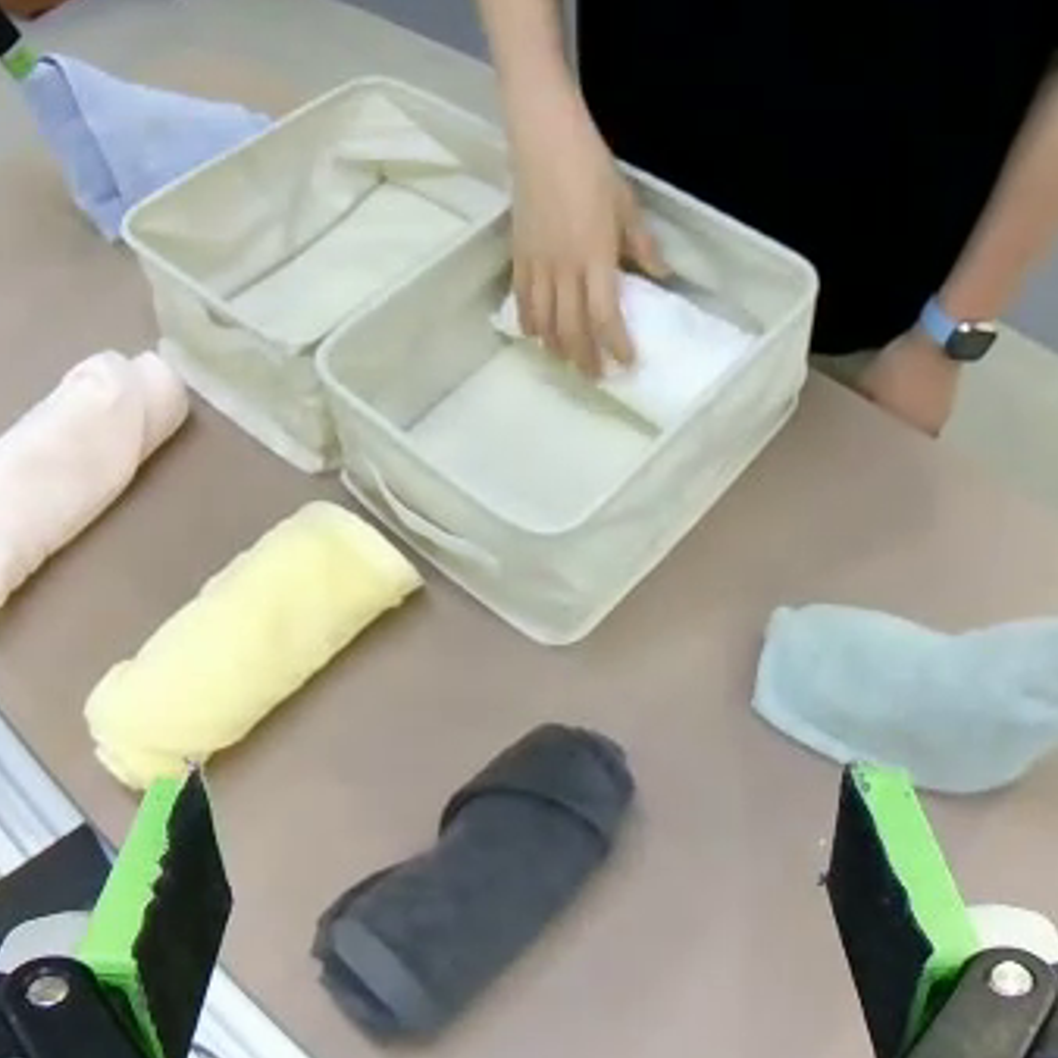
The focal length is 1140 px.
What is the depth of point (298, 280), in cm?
93.8
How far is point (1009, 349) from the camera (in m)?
2.072
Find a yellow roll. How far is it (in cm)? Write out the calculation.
Location: (277, 615)
Edge pixels: (103, 763), (374, 531)
Apparent size = sqrt((374 - 103)^2 + (763 - 531)^2) = 357 px
Real size ≈ 22.4 cm
Distance = focal length * real size / apparent size = 1140 * 22.4 / 357 = 71.5 cm
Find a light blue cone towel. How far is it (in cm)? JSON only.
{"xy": [953, 708], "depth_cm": 57.8}
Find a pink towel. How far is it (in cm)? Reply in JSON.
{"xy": [70, 458], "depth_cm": 76.1}
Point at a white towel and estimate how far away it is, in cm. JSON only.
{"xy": [680, 342], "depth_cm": 78.3}
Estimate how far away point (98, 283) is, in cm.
96.2
